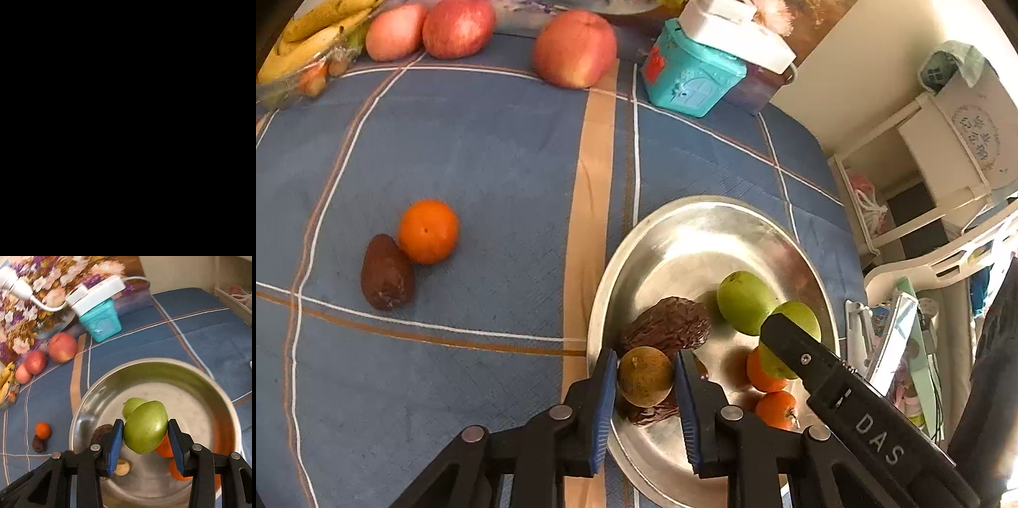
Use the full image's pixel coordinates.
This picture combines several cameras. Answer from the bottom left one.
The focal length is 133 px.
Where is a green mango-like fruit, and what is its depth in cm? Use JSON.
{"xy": [146, 427], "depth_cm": 10.5}
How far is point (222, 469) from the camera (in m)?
0.06
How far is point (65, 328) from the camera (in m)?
0.30
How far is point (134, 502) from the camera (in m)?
0.13
